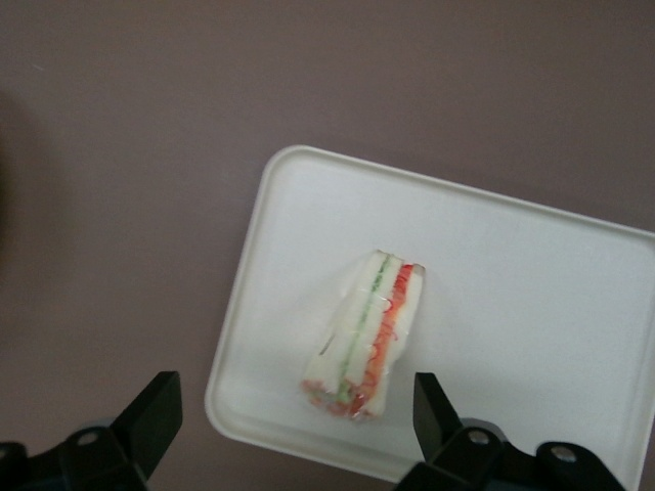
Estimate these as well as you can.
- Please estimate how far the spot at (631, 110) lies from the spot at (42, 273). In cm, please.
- 55.9 cm.
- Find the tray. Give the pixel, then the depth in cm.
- (512, 277), 35.2 cm
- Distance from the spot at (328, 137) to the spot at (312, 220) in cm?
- 7.8 cm.
